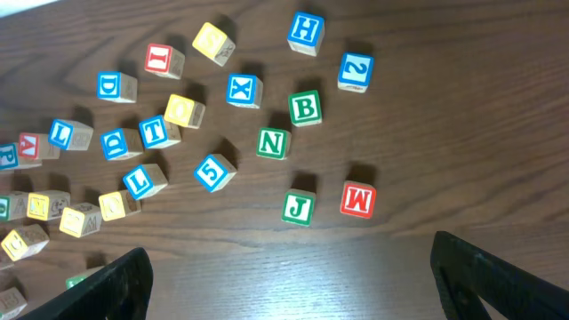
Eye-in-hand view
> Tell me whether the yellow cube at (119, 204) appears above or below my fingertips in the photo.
The yellow cube at (119, 204) appears above the fingertips in the photo.
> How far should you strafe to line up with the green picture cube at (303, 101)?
Maybe 0.021 meters to the right.
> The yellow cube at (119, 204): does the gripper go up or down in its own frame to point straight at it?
Move down.
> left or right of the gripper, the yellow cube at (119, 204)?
Left!
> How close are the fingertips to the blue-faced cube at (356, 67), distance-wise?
Around 0.234 meters to the blue-faced cube at (356, 67).
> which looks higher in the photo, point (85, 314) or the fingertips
In the photo, the fingertips appear higher than point (85, 314).
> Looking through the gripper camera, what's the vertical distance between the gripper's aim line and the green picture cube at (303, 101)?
0.003 meters up in the tool frame.
